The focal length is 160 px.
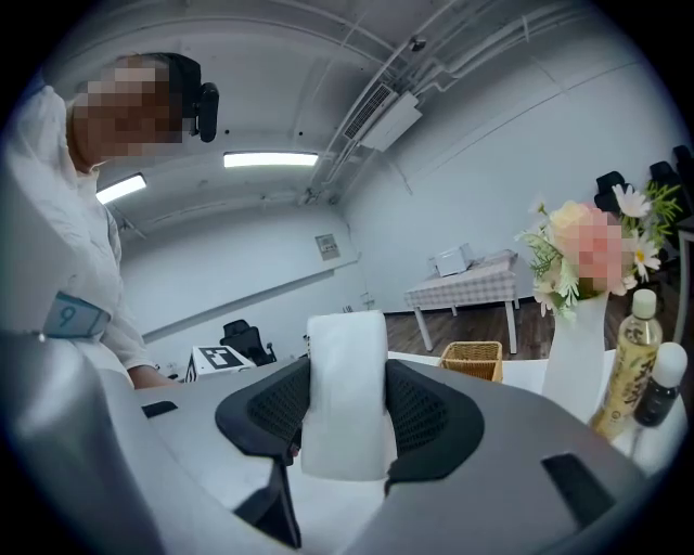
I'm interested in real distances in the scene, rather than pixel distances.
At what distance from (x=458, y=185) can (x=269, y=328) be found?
340.3 cm

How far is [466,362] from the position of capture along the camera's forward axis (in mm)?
269

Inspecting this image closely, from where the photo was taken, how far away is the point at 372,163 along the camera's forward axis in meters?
2.53

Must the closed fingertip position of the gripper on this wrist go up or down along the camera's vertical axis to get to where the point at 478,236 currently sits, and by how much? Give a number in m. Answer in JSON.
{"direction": "up", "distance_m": 0.581}

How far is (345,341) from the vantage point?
0.09 m

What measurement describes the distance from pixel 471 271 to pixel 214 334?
3.32 m

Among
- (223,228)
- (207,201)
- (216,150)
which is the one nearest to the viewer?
(216,150)

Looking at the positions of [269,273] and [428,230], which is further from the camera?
[269,273]

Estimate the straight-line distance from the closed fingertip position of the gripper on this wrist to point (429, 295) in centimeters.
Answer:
155.8

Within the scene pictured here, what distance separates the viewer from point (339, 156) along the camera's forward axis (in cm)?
226.5

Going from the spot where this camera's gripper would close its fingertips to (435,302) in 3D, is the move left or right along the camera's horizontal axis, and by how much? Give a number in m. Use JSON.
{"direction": "right", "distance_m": 0.834}

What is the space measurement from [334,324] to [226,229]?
10.152 feet

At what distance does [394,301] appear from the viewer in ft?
10.23

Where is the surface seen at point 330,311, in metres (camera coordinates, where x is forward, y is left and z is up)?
(3.023, 0.311, -0.614)

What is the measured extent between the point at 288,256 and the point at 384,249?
5.650 feet

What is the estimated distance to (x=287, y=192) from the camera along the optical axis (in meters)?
2.61

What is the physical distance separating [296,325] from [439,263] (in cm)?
232.4

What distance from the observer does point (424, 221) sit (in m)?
2.21

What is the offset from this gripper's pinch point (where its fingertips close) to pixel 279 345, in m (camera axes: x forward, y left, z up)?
(2.343, 1.089, -1.026)

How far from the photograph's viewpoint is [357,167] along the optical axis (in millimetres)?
2744

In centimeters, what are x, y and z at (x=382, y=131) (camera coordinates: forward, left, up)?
(169.7, -46.4, 192.9)

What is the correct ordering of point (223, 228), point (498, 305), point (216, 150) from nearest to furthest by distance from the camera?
point (216, 150), point (498, 305), point (223, 228)

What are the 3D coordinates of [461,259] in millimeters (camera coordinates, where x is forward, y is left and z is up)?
(1362, -1082, 182)

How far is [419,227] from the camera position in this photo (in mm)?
2306

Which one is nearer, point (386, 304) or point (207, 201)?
point (207, 201)

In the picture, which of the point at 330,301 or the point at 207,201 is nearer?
the point at 207,201

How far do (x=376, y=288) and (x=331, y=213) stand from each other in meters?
1.91
